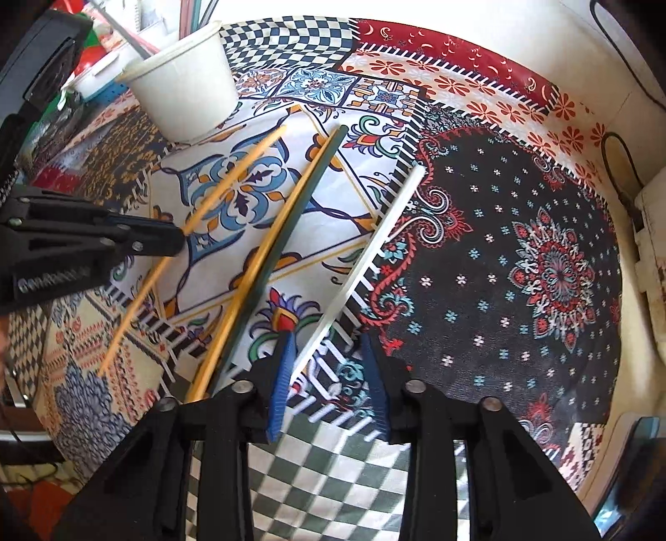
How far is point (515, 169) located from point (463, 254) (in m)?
0.108

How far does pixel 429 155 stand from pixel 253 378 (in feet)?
0.578

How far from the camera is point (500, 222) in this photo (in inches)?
5.58

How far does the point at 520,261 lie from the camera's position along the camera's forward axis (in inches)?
5.22

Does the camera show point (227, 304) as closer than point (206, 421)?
No

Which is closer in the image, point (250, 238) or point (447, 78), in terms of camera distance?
point (250, 238)

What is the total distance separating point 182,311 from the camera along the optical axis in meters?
0.135

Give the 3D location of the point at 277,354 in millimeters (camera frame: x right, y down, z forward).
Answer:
(-19, 32, 98)

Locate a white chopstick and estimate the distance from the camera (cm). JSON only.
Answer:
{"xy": [363, 265], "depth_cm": 13.7}

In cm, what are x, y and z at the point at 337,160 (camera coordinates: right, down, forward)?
(0.8, -7.7, 16.2)

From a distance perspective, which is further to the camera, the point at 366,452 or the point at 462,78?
the point at 462,78

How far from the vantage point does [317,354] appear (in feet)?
0.408

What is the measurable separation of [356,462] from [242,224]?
0.150 meters

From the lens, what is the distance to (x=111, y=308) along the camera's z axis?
0.453 feet

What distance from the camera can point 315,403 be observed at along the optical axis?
0.117 meters

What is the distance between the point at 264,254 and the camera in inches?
5.45

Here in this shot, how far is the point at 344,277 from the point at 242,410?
8.6cm

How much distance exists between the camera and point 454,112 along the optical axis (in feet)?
0.590
